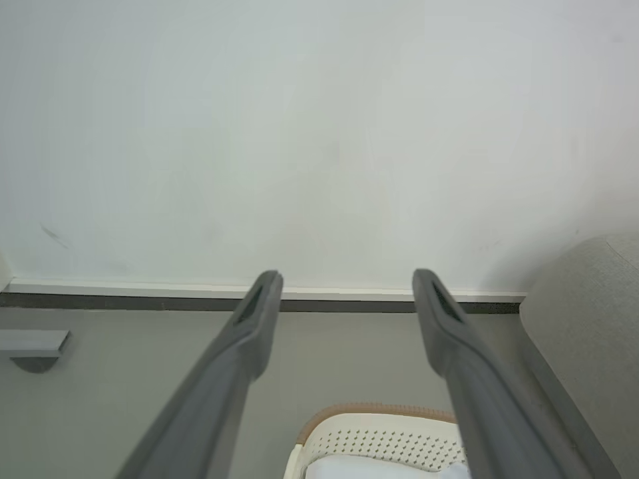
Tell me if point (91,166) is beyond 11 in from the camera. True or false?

True

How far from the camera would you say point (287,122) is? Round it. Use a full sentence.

Point (287,122) has a depth from the camera of 20 in.

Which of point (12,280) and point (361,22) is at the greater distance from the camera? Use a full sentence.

Of point (12,280) and point (361,22), the more distant from the viewpoint is point (12,280).

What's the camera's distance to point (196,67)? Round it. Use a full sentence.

In camera coordinates, point (196,67) has a depth of 18 in.

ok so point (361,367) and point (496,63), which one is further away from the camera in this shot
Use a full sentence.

Depth comparison of point (361,367) and point (496,63): the farther is point (361,367).

